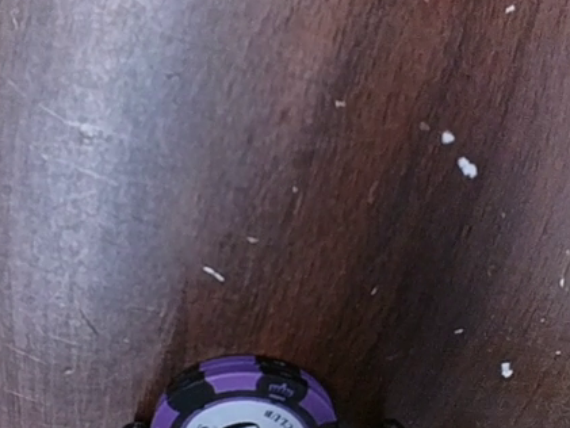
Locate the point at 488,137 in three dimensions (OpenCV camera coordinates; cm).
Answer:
(3.9, -1.4, 8.1)

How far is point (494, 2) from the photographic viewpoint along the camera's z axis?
0.244 ft

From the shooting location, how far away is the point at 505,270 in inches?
3.48

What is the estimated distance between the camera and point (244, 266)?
0.273 feet

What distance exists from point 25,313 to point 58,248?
0.018 m

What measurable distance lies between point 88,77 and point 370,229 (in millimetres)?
57

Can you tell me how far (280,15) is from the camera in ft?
0.238

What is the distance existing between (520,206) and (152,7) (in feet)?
0.260

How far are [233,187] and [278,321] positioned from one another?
0.090ft

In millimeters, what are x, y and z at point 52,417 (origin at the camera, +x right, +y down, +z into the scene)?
(-53, 48, 90)

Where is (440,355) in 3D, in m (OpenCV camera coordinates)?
(0.034, 0.030, 0.092)

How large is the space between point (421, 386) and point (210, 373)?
0.046 m

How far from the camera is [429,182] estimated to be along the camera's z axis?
8.2 cm

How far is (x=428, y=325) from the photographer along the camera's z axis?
0.090 metres

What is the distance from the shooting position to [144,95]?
0.074 meters

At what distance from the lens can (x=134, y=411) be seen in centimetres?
9.0

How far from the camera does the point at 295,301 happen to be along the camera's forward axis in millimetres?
86
